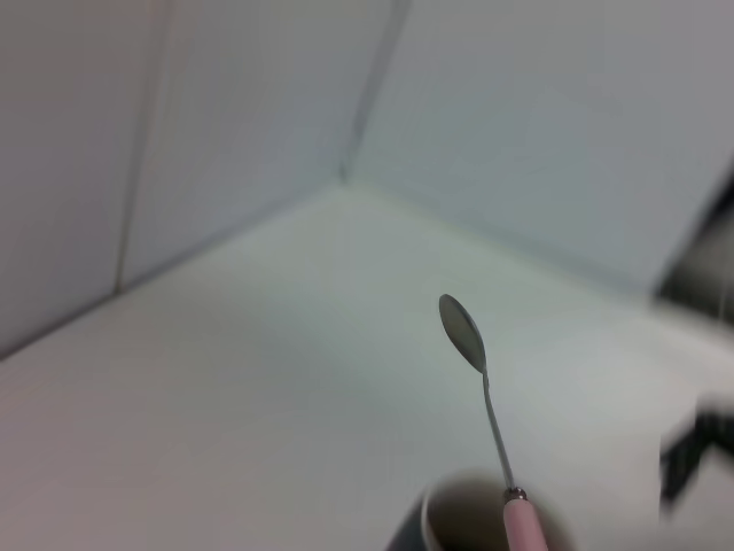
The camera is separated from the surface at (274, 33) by 58.5 centimeters.
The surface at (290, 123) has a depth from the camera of 70.2 centimeters.
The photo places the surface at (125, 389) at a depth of 46.6 centimeters.
